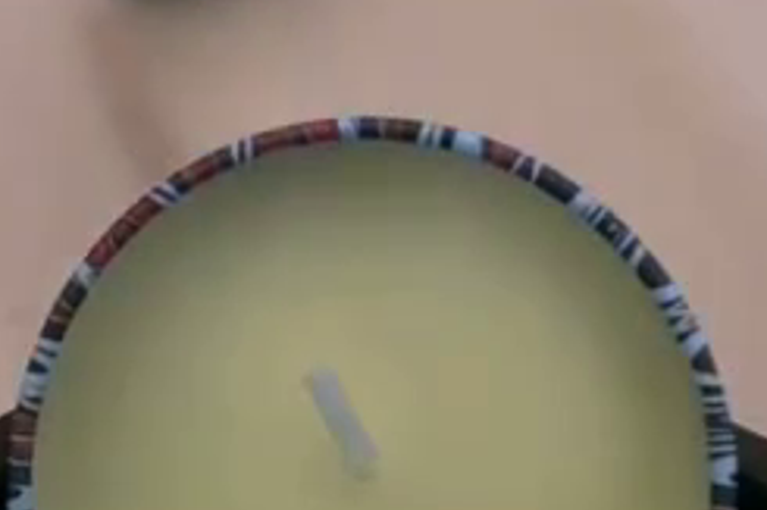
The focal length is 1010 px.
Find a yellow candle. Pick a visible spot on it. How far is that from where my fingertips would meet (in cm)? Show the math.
Where the fingertips would meet: at (340, 450), depth ≈ 10.9 cm
Yellow candle: at (367, 477), depth ≈ 8.3 cm
Ahead = object depth - fingertip depth = 8.3 - 10.9 = -2.6 cm
Right of the fingertips ≈ 0.0 cm
Down from the fingertips ≈ -0.2 cm
Total distance = sqrt(ahead^2 + right^2 + down^2) = sqrt((-2.6)^2 + 0.0^2 + (-0.2)^2) = 2.6 cm
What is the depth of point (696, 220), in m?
0.191
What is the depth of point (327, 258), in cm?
8.7
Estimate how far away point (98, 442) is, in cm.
8.4
